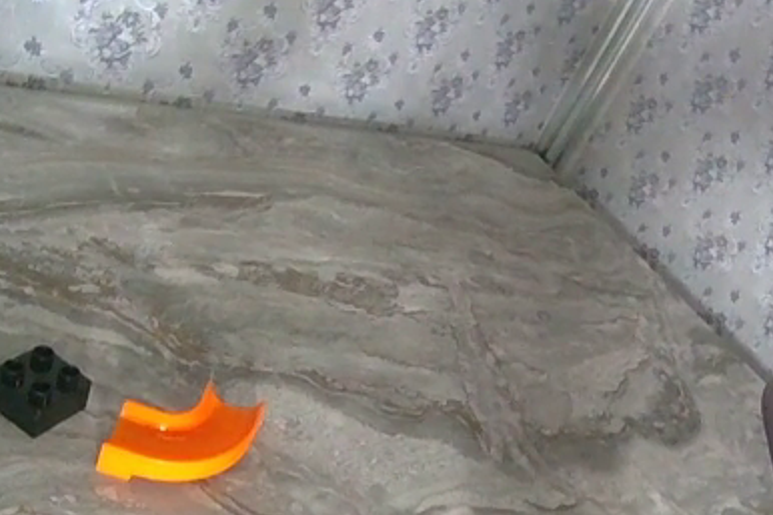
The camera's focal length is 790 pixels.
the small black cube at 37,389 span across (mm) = 35
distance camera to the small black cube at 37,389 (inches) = 14.0
